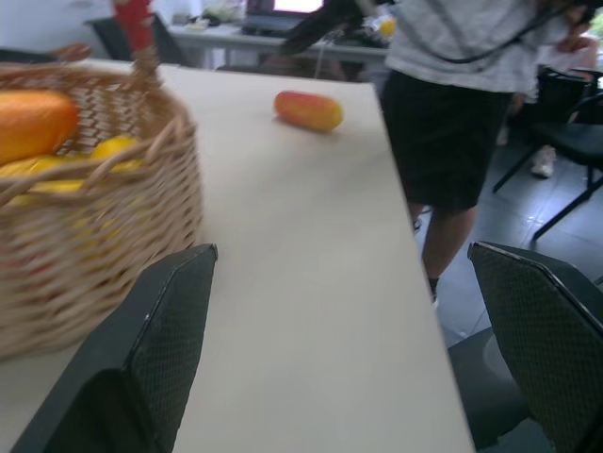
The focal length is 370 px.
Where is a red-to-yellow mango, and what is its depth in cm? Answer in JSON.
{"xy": [317, 112], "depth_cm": 50.7}
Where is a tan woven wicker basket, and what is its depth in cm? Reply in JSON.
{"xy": [76, 247], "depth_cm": 16.7}
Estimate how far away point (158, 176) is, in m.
0.185
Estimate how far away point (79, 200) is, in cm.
15.7
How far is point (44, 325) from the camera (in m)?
0.180
